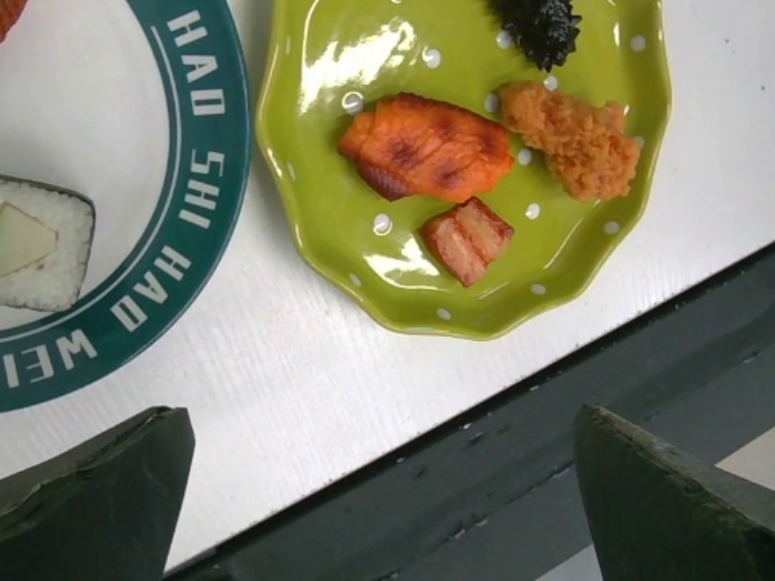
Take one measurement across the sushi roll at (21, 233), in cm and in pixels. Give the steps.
Physical span: about 4.2 cm
Edges: (7, 306), (31, 181)
Span in the image = sqrt((31 - 7)^2 + (306 - 181)^2) = 127 px
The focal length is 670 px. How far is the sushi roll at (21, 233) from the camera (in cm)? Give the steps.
Distance from the camera = focal length * physical span / span in the image = 670 * 4.2 / 127 = 22.2 cm
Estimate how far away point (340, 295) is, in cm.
30.0
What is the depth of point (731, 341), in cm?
41.8
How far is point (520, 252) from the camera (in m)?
0.320
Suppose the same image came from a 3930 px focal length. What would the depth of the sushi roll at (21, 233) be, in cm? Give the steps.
Distance from the camera = focal length * physical span / span in the image = 3930 * 4.2 / 127 = 130.0 cm
